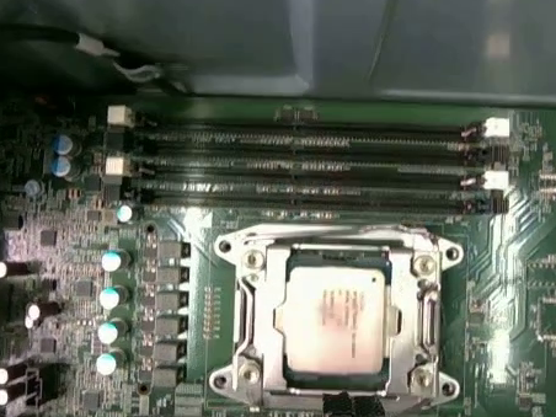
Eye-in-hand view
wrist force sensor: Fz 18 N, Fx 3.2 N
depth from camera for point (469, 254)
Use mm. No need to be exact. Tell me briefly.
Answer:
Around 196 millimeters.
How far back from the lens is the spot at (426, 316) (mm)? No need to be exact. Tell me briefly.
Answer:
About 190 millimeters.
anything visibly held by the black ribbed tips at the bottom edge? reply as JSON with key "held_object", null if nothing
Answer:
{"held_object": null}
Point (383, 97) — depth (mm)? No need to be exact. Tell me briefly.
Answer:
Depth: 201 millimeters.
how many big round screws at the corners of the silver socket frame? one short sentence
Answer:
There are four big round screws on the frame.
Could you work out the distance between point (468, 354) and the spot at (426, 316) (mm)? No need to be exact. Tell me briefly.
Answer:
About 26 millimeters apart.
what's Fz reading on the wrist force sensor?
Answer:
18 N
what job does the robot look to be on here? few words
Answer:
Working on a motherboard's CPU socket
